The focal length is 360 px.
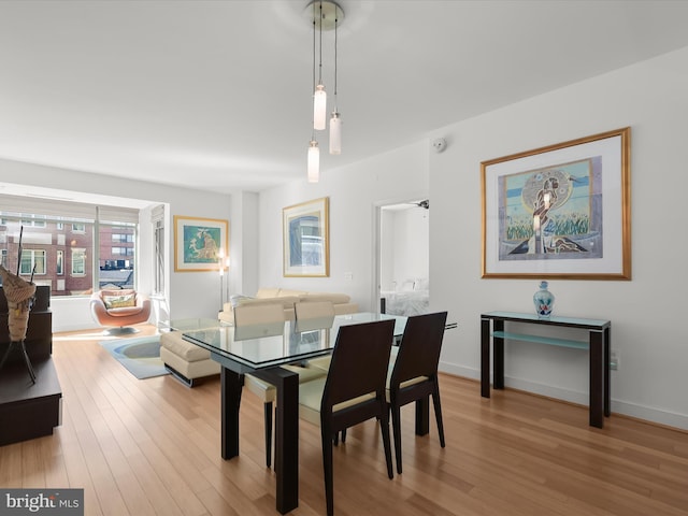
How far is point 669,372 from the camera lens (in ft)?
8.50

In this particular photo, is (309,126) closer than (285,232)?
Yes

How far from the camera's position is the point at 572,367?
303 cm

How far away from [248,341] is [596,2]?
2813 mm

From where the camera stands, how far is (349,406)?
189cm

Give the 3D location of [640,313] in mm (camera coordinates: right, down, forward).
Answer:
(2213, 414, 2711)

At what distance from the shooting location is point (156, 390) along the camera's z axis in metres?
3.43

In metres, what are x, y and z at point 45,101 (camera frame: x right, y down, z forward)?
(-2.69, -1.41, 3.27)

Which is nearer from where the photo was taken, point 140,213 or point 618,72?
point 618,72

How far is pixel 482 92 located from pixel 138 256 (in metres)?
7.51

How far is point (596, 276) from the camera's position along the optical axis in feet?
9.50

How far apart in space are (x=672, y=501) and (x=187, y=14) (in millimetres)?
3706

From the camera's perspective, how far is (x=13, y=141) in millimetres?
4277

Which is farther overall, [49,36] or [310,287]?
[310,287]

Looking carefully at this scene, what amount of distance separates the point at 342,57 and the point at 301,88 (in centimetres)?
59

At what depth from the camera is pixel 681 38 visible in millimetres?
2404

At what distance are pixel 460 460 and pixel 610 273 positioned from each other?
1875mm

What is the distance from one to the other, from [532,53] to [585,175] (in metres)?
1.07

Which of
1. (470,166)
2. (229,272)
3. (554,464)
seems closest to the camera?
(554,464)

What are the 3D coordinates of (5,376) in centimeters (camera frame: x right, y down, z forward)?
(-267, 94, 286)

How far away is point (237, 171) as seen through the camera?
5.72 metres

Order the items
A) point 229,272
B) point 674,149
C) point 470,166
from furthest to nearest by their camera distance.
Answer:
point 229,272
point 470,166
point 674,149

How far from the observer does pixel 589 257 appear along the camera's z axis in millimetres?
2930
